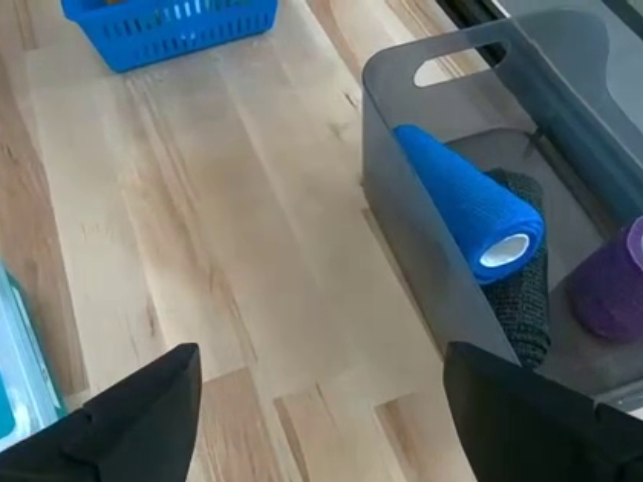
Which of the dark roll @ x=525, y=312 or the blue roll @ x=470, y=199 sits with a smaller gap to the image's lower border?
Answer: the dark roll
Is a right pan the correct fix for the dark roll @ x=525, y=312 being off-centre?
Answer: yes
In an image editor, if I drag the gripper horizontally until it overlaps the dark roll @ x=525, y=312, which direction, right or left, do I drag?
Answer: right
